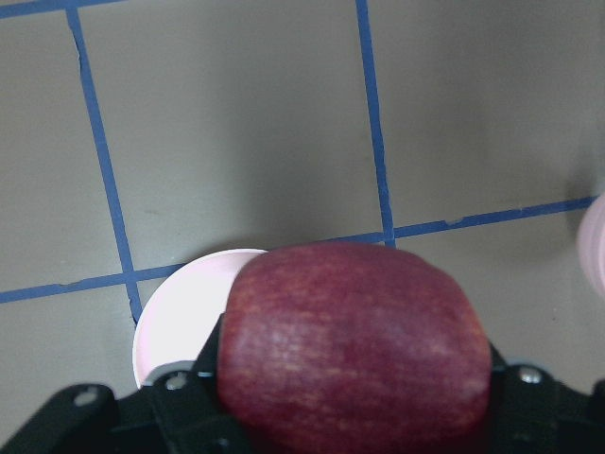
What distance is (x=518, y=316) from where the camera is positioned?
1.417 ft

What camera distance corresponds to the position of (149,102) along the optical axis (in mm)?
383

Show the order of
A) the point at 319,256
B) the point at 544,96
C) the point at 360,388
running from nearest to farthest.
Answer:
the point at 360,388 → the point at 319,256 → the point at 544,96

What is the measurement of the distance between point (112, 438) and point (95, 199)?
1.103 ft

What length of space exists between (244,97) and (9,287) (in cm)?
27.2

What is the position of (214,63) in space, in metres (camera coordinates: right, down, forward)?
(-0.083, -0.140, 0.382)

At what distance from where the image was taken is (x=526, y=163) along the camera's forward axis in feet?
1.347

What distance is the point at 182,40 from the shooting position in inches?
14.88

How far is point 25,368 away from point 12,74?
26.5cm

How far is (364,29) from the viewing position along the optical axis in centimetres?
38.5

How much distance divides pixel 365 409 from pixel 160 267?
0.340 meters

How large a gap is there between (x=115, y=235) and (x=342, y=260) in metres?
0.333

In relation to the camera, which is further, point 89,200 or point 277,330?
point 89,200

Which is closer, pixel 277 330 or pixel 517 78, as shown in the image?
pixel 277 330

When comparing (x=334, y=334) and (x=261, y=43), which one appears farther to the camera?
(x=261, y=43)

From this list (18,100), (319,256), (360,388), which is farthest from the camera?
(18,100)

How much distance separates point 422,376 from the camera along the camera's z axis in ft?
0.333

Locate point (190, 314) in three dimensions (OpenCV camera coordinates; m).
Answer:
(-0.110, 0.082, 0.406)

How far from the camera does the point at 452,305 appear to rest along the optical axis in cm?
11.5

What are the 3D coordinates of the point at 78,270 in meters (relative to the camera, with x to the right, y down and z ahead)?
(-0.210, 0.041, 0.400)

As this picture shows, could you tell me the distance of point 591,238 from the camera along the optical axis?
0.425 meters

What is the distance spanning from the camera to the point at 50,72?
37.5 cm

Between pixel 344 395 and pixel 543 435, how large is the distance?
4.0 centimetres
